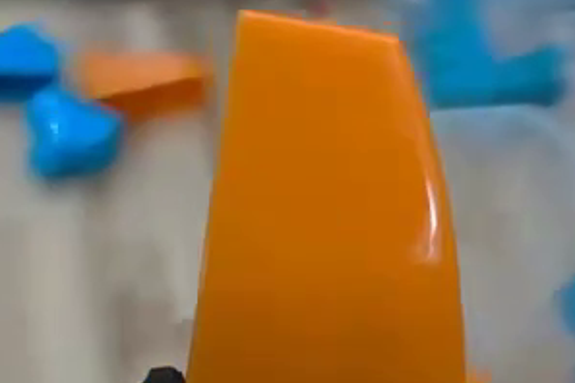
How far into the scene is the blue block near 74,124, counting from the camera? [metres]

Estimated at 0.447 metres.

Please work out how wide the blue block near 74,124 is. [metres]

Just about 0.064 metres.

